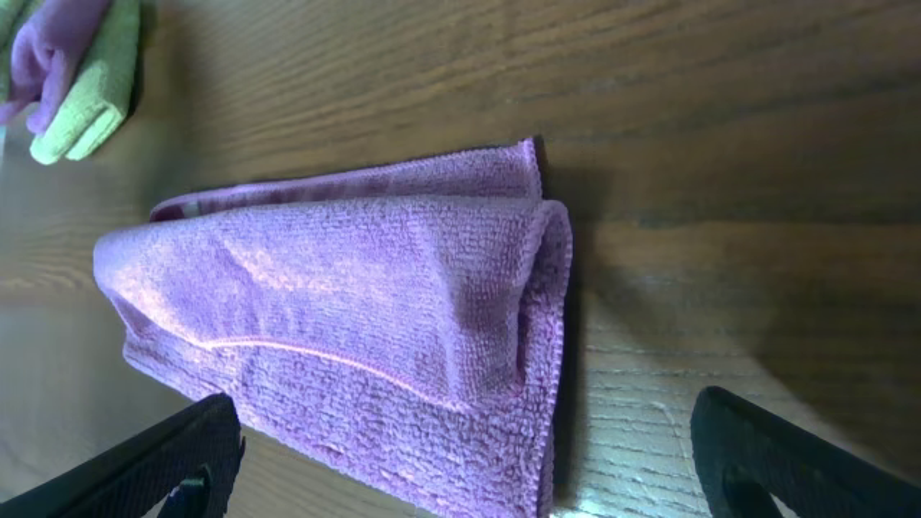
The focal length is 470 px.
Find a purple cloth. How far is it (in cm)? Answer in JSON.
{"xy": [343, 297], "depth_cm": 17.1}
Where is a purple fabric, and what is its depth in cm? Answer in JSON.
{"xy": [52, 41], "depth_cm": 33.4}
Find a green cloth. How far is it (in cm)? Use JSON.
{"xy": [91, 115], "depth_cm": 37.8}
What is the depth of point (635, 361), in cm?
12.5
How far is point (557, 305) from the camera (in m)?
0.133
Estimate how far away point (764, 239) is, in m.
0.109
